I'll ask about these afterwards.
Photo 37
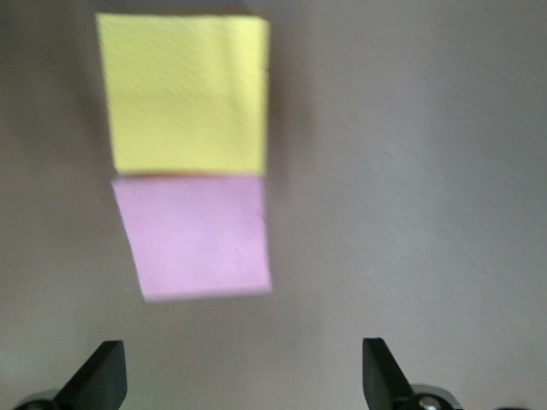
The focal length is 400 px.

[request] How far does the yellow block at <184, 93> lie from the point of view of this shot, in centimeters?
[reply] The camera is 15.5cm from the yellow block at <184, 93>.
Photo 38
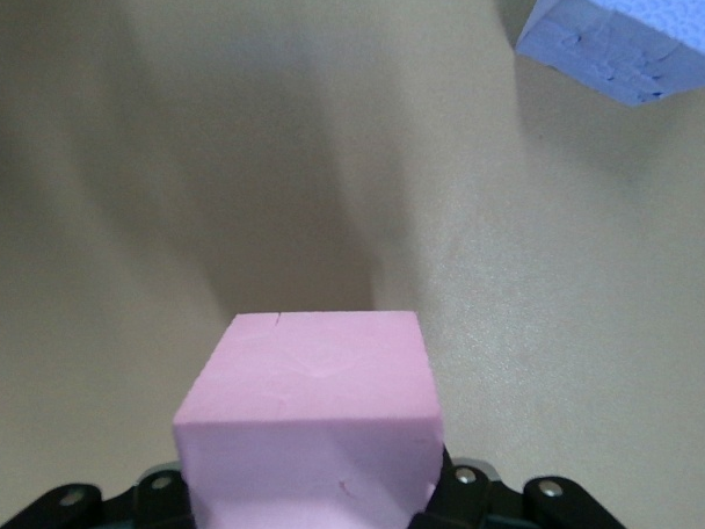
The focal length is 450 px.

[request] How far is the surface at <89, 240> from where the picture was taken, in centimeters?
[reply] 22.3cm from the camera.
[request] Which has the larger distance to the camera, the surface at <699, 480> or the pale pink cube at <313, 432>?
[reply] The surface at <699, 480> is deeper.
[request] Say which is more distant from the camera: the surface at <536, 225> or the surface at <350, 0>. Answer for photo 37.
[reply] The surface at <536, 225> is the more distant one.
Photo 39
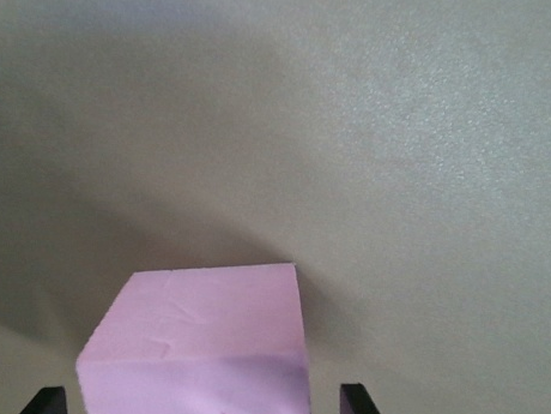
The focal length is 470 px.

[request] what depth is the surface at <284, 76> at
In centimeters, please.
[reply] About 15.9cm from the camera.
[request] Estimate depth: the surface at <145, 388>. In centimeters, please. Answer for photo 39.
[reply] Roughly 12.3cm from the viewpoint.
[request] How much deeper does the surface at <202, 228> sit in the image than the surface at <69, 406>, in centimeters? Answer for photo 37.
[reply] Around 9.4cm, I think.
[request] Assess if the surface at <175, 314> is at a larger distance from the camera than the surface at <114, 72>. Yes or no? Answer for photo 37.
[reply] Yes.
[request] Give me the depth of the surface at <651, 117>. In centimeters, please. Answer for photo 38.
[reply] I'd estimate 19.5cm.
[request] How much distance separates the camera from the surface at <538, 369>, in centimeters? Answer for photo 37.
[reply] 28.6cm or so.
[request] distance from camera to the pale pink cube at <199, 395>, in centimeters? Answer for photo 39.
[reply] Somewhere near 12.5cm.
